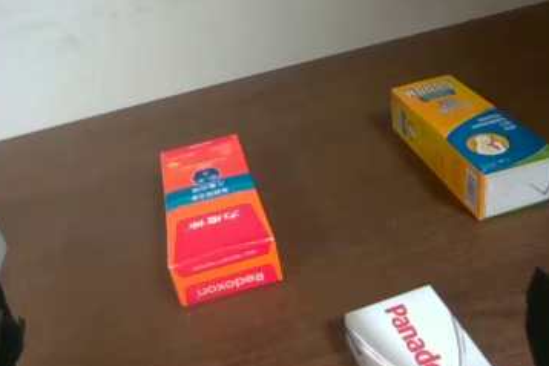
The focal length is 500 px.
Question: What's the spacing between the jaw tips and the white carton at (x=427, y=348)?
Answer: about 18.8 centimetres

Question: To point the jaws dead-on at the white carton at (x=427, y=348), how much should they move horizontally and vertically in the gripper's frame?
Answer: right: 8.8 centimetres / down: 13.0 centimetres

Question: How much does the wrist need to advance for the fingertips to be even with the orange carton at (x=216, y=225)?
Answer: about 20.2 centimetres

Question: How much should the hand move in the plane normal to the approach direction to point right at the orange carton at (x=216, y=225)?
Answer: left: 2.1 centimetres / down: 12.9 centimetres

